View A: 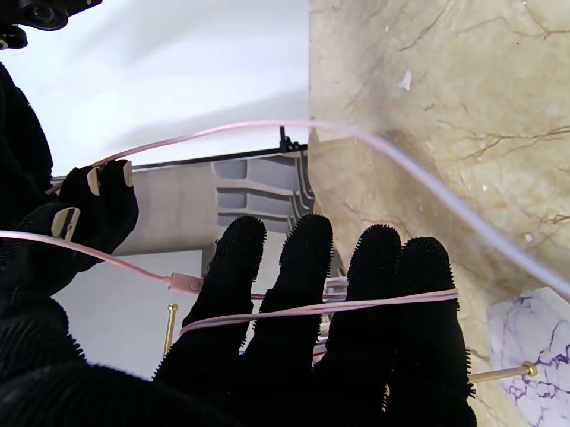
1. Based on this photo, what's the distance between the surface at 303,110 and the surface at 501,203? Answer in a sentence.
Going straight from the surface at 303,110 to the surface at 501,203 covers 147.1 centimeters.
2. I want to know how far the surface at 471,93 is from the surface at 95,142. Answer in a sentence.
The estimated distance from the surface at 95,142 to the surface at 471,93 is 169.8 centimeters.
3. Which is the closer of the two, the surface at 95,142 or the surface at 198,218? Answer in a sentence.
Looking at the surface at 95,142 and the surface at 198,218, what sits nearer the lens is the surface at 198,218.
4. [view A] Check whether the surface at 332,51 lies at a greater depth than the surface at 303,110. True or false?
false
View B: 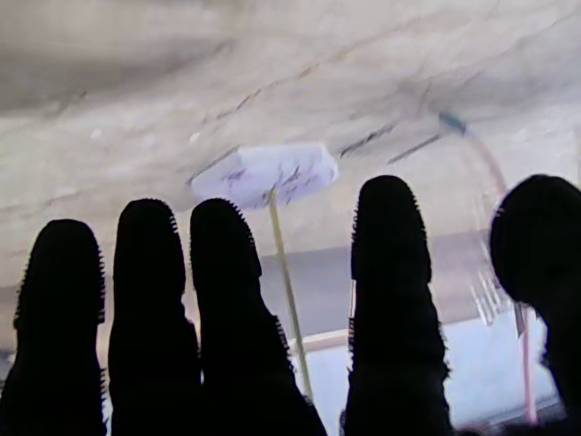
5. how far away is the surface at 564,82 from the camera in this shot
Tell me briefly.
The surface at 564,82 sits 28.3 centimeters from the camera.
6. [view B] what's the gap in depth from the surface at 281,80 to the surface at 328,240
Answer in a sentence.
The range offset of the surface at 328,240 beyond the surface at 281,80 is 38.7 centimeters.
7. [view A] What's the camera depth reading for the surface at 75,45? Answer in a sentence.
Measured from the camera, the surface at 75,45 is 129.2 centimeters away.
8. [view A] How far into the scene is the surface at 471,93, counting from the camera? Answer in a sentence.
The camera is separated from the surface at 471,93 by 26.2 centimeters.
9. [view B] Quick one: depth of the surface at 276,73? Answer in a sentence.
Looking through the camera, the surface at 276,73 is about 20.9 centimeters away.
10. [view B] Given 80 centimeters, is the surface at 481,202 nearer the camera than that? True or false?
true
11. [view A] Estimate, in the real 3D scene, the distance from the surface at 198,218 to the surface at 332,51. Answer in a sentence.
From the surface at 198,218 to the surface at 332,51 it is 53.7 centimeters.
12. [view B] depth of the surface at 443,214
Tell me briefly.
The surface at 443,214 is at a depth of 59.3 centimeters.
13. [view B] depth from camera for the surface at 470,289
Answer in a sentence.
Seen from the camera, the surface at 470,289 lies at a depth of 83.1 centimeters.
